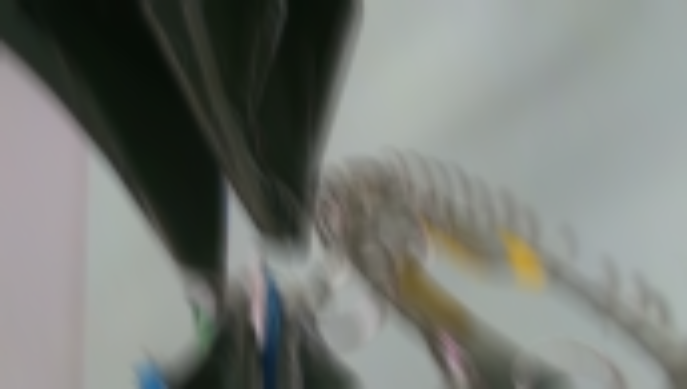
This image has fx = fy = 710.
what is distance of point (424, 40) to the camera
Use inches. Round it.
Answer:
Approx. 22 inches
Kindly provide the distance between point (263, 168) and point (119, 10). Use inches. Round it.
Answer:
Approx. 3 inches
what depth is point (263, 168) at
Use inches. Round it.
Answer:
Approx. 7 inches
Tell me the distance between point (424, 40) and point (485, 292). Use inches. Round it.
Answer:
Approx. 8 inches
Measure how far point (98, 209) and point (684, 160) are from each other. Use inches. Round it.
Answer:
Approx. 27 inches
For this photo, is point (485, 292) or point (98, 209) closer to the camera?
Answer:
Point (485, 292)
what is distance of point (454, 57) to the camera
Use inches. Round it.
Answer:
Approx. 21 inches
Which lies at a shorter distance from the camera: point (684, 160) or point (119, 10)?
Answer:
Point (119, 10)
